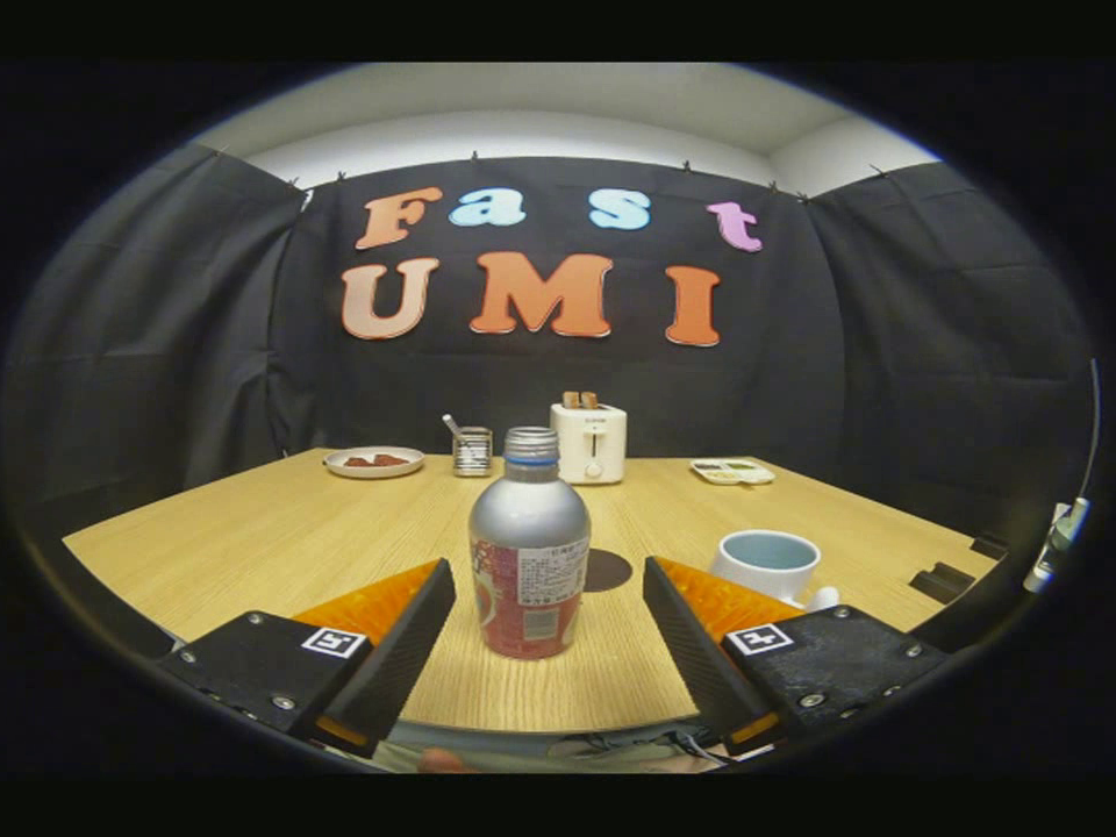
> If every pixel's y were replaced by height minus y, which side would the shallow tray located at (732,471) land on, left or right?
Options: right | left
right
> Suppose you stand behind the camera facing the same way. Which shoulder, left or right, is the shallow tray located at (732,471) farther from?
Options: right | left
left
